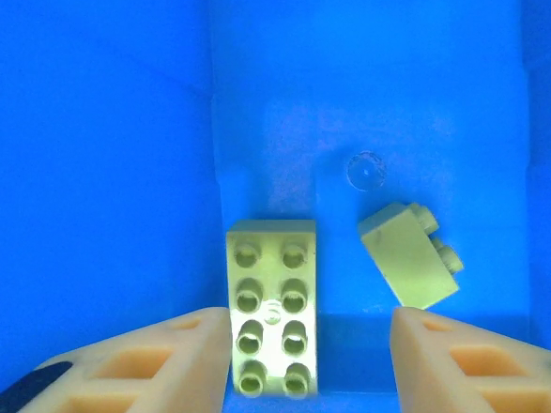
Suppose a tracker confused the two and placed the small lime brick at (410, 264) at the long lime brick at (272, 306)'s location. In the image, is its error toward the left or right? left
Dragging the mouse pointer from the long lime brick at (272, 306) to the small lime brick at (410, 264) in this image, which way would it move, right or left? right
